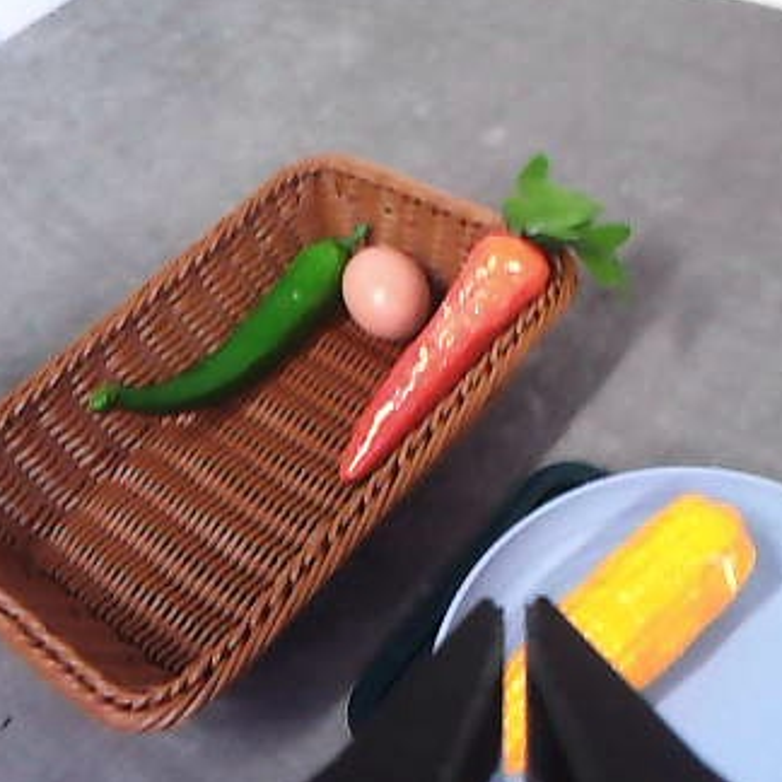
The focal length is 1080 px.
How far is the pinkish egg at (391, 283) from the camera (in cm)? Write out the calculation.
Physical size ≈ 4.4 cm
Edges: (362, 327), (409, 257)
Apparent size = √((409 - 362)² + (327 - 257)²) = 84 px
Distance from the camera = focal length × physical size / apparent size = 1080 × 4.4 / 84 = 56.6 cm
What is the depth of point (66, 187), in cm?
73.1
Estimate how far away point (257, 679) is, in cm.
46.9
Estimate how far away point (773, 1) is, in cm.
76.0
